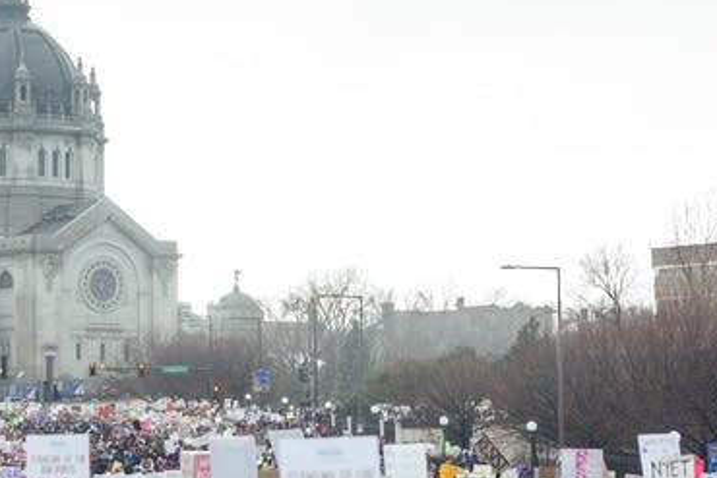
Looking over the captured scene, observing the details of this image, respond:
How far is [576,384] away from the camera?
67.9 m

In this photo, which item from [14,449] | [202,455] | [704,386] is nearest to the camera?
[202,455]

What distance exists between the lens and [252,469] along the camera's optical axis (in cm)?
2288

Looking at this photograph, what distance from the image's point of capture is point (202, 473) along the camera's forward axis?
29.2 meters

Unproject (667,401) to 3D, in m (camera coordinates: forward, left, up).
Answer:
(60.99, -6.91, -3.64)

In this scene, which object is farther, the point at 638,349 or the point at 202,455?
the point at 638,349

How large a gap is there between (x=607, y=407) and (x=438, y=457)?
22.2 ft

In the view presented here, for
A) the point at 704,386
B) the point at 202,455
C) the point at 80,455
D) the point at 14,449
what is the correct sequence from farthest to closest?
the point at 14,449 → the point at 704,386 → the point at 202,455 → the point at 80,455

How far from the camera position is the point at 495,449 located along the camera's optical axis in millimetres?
71139

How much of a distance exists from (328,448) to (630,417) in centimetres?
5099

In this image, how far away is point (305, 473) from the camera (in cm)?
1269

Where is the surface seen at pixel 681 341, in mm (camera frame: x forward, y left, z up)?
(65592, -7754, -2470)

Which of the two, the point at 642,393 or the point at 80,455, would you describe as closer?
the point at 80,455

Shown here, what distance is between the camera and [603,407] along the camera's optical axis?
64711 mm

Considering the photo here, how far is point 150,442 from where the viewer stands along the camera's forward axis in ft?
246

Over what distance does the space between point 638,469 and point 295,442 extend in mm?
38917

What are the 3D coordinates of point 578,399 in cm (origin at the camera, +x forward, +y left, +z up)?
(6645, -536, -392)

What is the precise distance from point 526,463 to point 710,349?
9.95 metres

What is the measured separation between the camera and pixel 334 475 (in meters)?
12.7

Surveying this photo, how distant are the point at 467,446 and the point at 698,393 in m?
20.0

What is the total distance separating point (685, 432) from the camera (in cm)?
6011

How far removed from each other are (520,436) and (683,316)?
684 cm

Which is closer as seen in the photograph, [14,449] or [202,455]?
[202,455]
